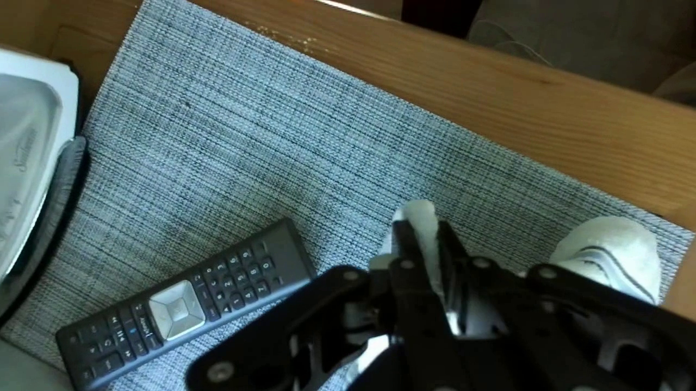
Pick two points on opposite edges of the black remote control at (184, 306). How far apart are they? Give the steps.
True span ≈ 19.0 cm
Opposite edges: (65, 365), (303, 248)
Span in pixels = √((303 − 65)² + (365 − 248)²) = 265 px
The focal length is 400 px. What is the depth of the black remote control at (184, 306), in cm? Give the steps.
Distance from the camera = focal length × true span ÷ span in pixels = 400 × 19.0 ÷ 265 = 28.7 cm
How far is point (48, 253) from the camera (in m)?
0.324
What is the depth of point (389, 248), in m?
0.295
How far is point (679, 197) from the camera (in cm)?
28.2
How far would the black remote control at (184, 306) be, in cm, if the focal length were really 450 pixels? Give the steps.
Distance from the camera = focal length × true span ÷ span in pixels = 450 × 19.0 ÷ 265 = 32.3 cm
